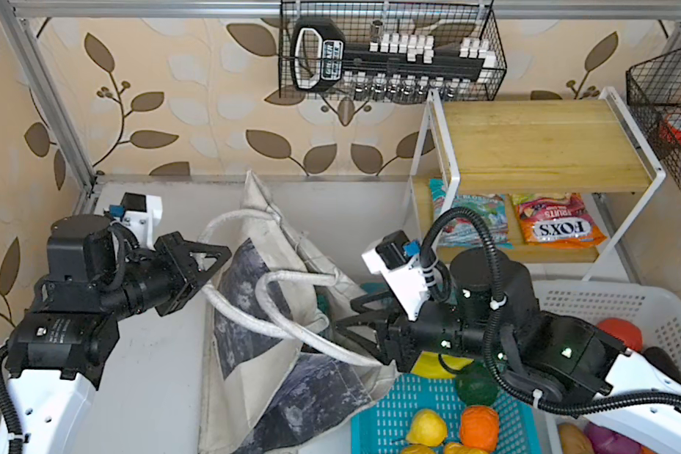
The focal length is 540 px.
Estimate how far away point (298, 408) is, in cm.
78.7
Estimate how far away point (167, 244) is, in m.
0.61
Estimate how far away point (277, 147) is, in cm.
119.4
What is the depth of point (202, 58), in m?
1.03
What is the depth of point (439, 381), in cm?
93.0
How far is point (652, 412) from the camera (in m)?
0.46
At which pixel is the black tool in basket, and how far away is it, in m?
(321, 59), 0.854 m
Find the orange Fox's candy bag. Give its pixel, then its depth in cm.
(549, 221), 90.6 cm
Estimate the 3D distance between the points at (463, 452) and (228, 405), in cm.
35.8
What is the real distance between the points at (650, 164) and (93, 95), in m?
0.99
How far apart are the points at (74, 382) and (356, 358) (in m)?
0.34
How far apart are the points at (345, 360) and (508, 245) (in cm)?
38.6
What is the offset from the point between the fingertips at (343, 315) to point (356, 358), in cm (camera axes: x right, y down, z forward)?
1.6, 5.4, 0.7
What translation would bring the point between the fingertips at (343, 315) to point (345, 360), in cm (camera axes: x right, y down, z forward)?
0.2, 5.7, 0.7
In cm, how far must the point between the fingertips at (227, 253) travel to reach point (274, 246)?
11.4
